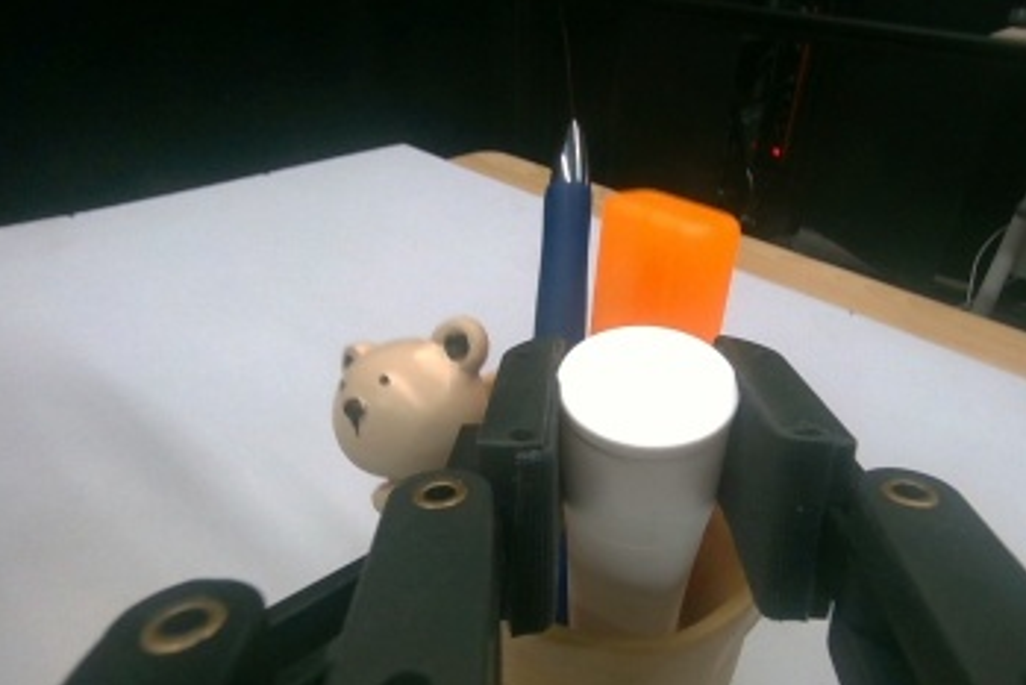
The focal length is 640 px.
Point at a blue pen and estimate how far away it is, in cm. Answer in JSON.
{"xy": [562, 263], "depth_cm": 14.4}
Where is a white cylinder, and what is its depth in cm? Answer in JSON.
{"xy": [645, 439], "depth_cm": 7.7}
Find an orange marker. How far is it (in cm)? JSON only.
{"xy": [662, 266], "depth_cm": 11.4}
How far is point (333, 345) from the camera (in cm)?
29.2
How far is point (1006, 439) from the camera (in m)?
0.27
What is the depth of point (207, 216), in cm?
40.1
